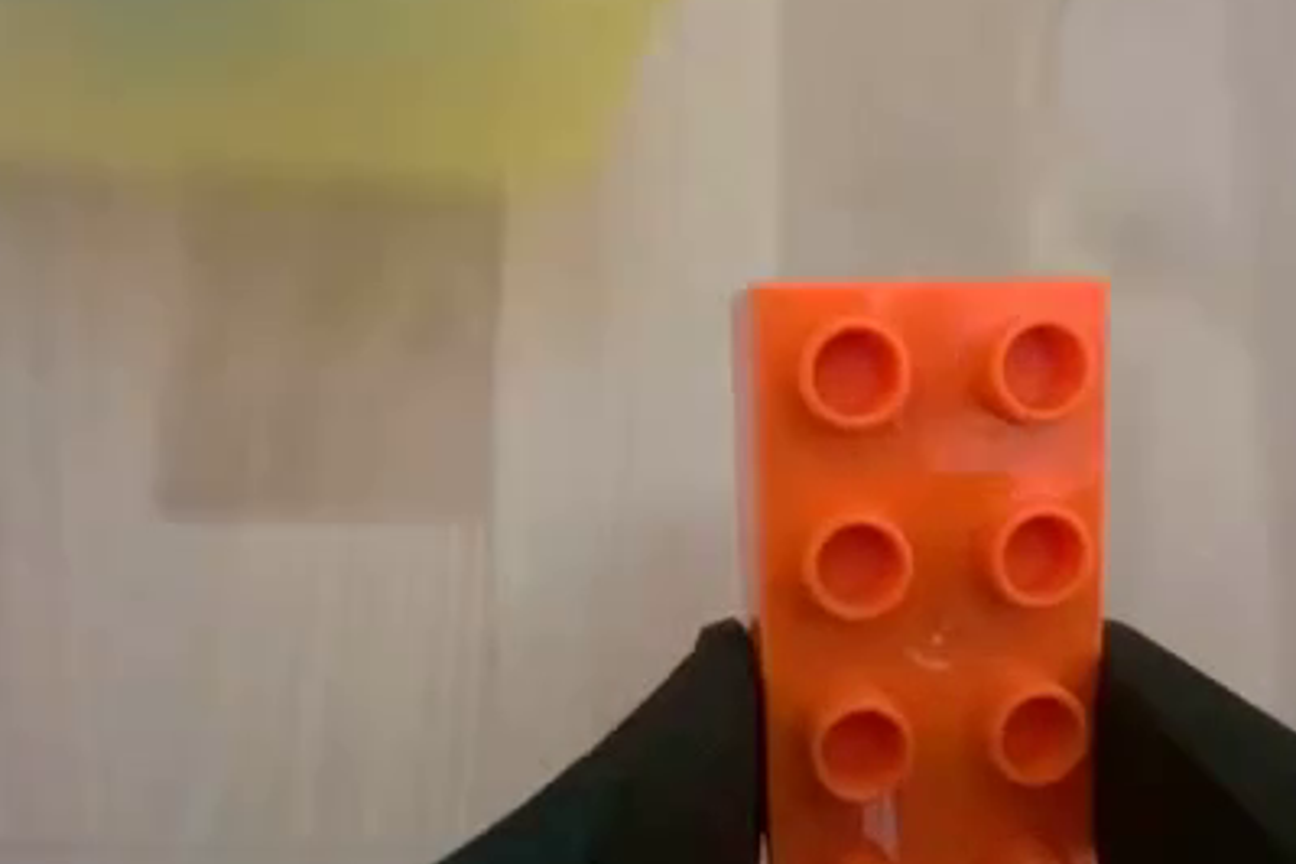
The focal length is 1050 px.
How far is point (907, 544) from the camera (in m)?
0.09
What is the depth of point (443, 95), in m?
0.17
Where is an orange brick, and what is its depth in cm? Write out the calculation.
Position in the image: (917, 381)
Edge pixels: (758, 633), (1099, 629)
Apparent size = sqrt((1099 - 758)**2 + (633 - 629)**2) = 341 px
Actual size ~ 3.0 cm
Depth = focal length * actual size / apparent size = 1050 * 3.0 / 341 = 9.2 cm
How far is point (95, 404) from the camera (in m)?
0.15
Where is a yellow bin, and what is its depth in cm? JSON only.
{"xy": [378, 40], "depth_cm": 17.0}
